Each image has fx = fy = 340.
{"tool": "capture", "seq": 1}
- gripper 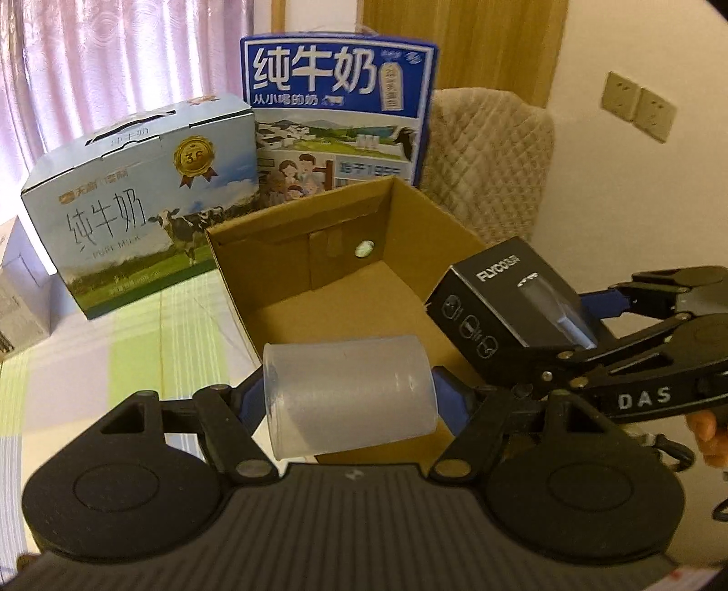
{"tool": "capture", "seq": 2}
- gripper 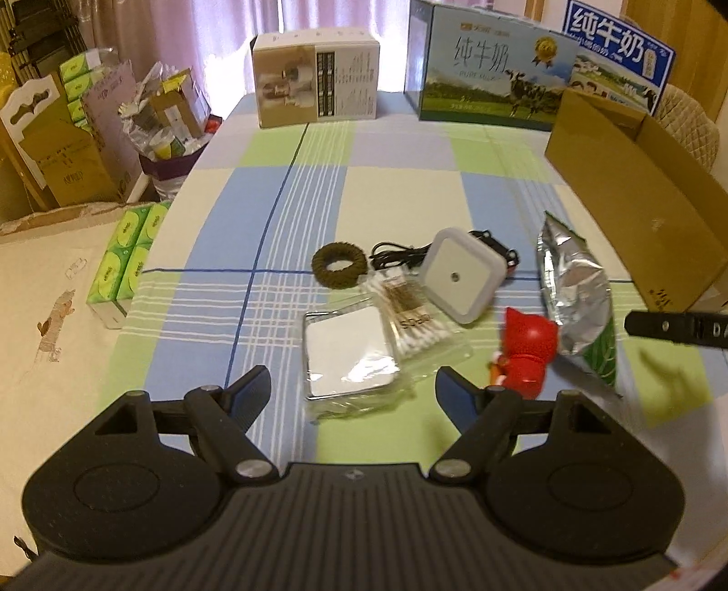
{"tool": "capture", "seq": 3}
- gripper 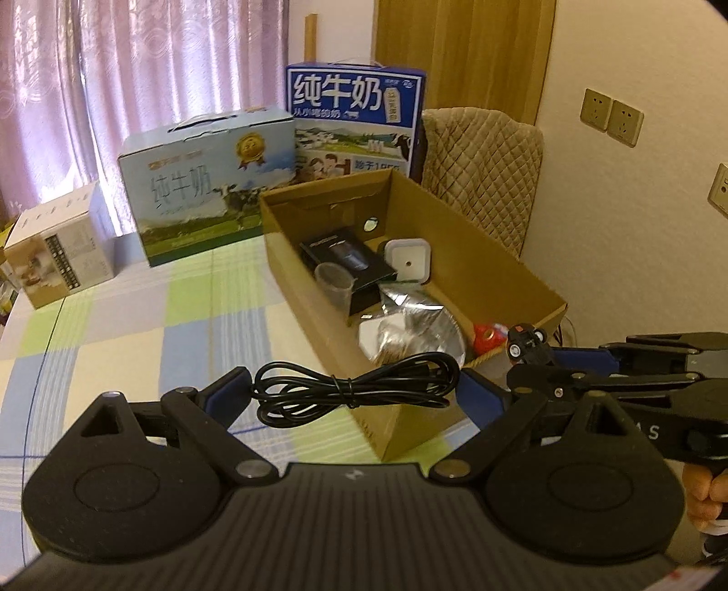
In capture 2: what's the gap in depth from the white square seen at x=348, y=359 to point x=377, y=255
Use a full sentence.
Along the optical axis, point x=377, y=255 lies beyond the white square seen at x=348, y=359 by 85 mm.
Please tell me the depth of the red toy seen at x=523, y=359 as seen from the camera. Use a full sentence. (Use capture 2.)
The distance from the camera to the red toy seen at x=523, y=359 comes out to 223 mm.
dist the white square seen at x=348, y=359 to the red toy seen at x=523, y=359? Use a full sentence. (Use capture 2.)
The distance from the white square seen at x=348, y=359 to the red toy seen at x=523, y=359 is 127 mm.
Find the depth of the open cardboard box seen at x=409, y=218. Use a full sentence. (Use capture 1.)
The camera is separated from the open cardboard box seen at x=409, y=218 by 368 mm.
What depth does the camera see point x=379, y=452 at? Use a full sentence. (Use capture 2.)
Point x=379, y=452 sits 212 mm from the camera.
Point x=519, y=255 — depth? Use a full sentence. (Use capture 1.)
The camera depth at point x=519, y=255 is 200 mm.
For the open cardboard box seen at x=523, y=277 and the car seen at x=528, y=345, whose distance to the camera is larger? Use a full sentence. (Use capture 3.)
Of the open cardboard box seen at x=523, y=277 and the car seen at x=528, y=345, the one with the larger depth is the open cardboard box.
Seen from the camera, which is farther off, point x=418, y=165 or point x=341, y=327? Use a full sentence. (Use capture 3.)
Checking point x=418, y=165 against point x=341, y=327, the farther from the camera turns out to be point x=418, y=165.
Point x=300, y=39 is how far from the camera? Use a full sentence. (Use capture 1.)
The depth of point x=300, y=39 is 299 mm.
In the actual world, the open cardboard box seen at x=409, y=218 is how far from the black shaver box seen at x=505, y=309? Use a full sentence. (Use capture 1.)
From the open cardboard box seen at x=409, y=218 to the black shaver box seen at x=505, y=309 it is 221 mm.
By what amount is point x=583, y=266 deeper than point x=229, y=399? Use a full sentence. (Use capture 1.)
Point x=583, y=266 is farther from the camera than point x=229, y=399 by 594 mm.
